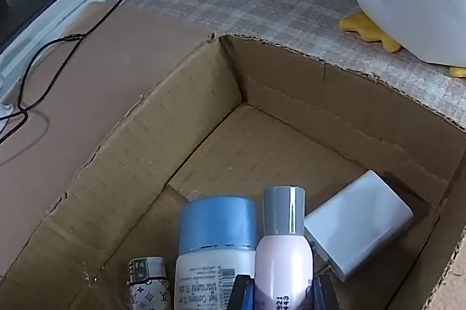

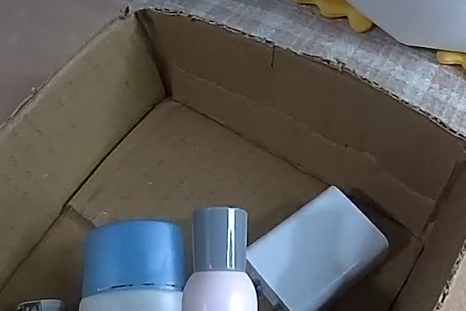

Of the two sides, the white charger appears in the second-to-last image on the right.
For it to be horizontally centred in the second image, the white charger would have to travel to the left.
